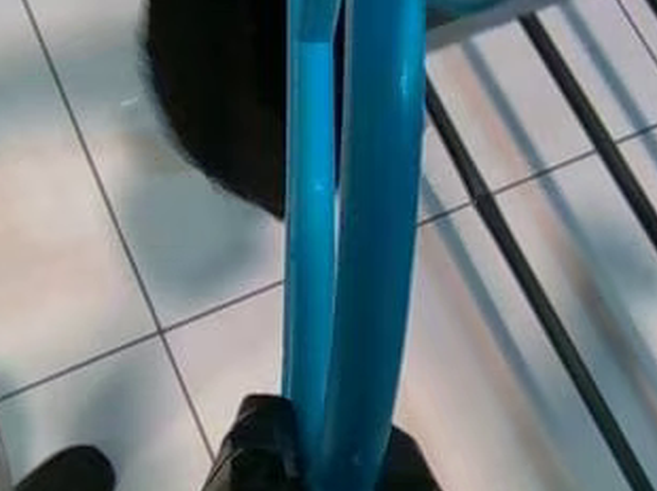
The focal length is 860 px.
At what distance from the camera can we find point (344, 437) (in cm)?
7.0

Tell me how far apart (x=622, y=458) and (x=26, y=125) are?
1.945 ft

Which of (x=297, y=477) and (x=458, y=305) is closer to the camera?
(x=297, y=477)

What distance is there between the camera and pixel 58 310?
72.4cm

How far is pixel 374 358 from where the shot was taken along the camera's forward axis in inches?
2.64

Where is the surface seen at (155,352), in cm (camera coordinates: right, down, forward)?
(-14.7, 9.1, 71.5)

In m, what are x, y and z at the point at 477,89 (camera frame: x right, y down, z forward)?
(0.134, -0.140, 0.802)

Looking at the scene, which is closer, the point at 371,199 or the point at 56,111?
the point at 371,199

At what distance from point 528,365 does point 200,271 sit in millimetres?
286

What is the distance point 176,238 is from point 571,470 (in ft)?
1.25

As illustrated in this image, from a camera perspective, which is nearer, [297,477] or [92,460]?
[297,477]

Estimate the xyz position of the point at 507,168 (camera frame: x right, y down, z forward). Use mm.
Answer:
(157, -67, 776)

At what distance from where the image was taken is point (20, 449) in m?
0.68

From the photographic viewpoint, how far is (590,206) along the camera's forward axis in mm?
770

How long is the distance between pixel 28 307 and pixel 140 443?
159 mm

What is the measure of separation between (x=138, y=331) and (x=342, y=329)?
2.220ft

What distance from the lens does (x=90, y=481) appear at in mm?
658

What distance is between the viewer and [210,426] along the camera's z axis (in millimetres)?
701

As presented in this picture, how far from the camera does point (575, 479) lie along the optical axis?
680mm

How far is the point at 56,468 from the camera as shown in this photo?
65.6 centimetres
